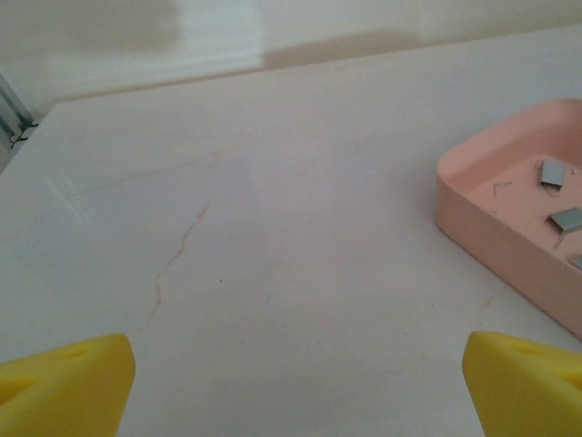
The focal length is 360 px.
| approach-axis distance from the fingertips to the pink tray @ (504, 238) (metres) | 0.09 |
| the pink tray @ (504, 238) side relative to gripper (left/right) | right |
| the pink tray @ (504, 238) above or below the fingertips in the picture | above |
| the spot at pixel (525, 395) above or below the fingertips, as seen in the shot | below |
